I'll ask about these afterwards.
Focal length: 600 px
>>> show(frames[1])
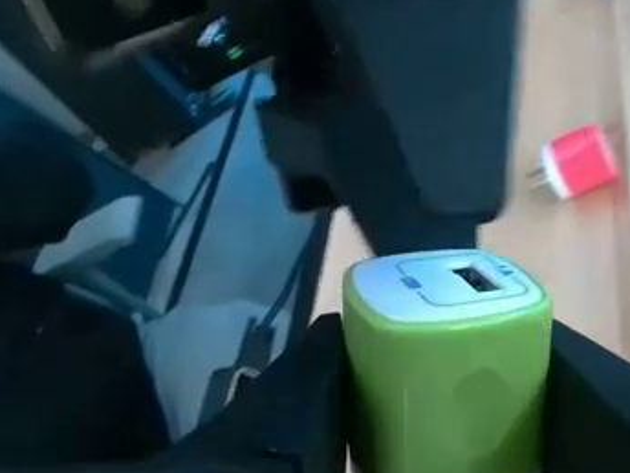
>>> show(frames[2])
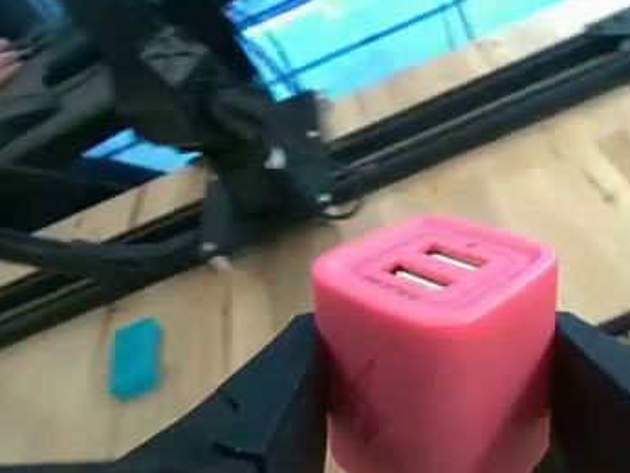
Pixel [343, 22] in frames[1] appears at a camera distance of 9 centimeters.
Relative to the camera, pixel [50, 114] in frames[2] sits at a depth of 82 centimeters.
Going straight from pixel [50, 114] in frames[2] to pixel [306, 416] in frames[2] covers 84 centimeters.
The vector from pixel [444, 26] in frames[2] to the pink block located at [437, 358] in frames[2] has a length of 265 centimeters.
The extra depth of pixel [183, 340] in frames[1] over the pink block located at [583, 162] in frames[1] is 63 centimeters.
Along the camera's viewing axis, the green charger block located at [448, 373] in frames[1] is 8 centimeters out.
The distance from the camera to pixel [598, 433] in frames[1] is 7 centimeters.
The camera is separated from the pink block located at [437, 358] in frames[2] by 8 centimeters.
